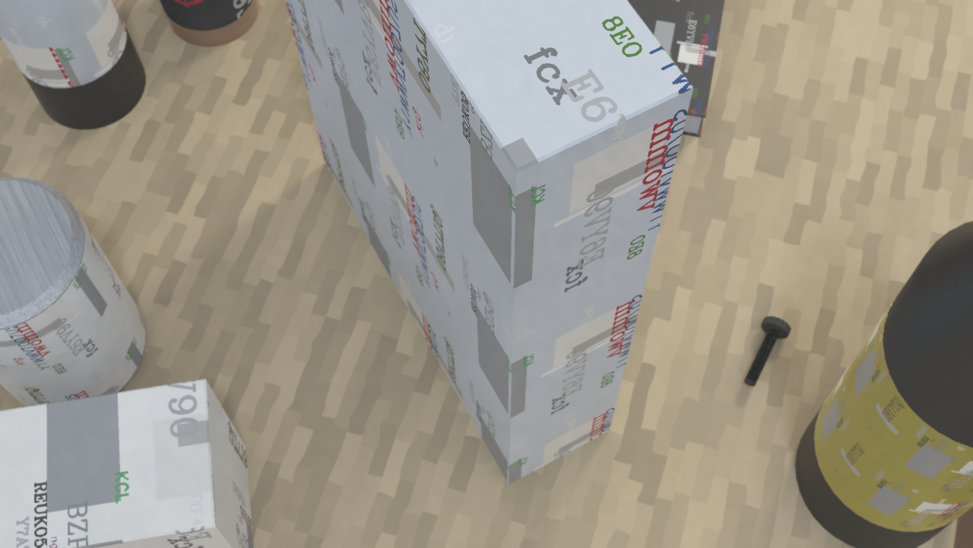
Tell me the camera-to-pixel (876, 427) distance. 47.2cm
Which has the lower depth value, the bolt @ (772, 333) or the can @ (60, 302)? the can
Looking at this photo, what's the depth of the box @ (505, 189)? 34.4cm
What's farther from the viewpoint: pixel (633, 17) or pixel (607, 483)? pixel (607, 483)
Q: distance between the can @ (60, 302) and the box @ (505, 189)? 25.5cm
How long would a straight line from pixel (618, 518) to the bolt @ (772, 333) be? 12.1cm
